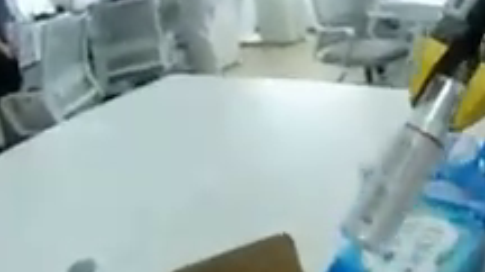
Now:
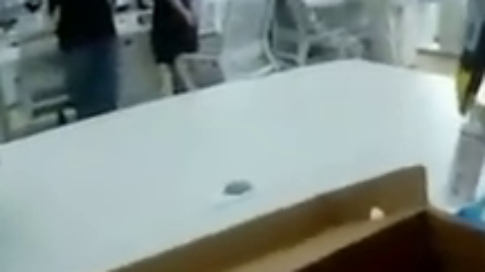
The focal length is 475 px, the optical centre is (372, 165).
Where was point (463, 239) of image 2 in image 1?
out of view
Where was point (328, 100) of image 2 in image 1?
[159, 130]
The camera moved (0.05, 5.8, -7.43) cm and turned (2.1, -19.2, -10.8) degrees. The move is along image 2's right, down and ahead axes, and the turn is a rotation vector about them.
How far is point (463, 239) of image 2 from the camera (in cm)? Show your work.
In image 1: out of view, so can't triangulate
Depth ~ 36.2 cm
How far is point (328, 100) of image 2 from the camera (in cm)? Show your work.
In image 1: (159, 130)
Lens distortion: too large to triangulate
Depth ~ 101.0 cm
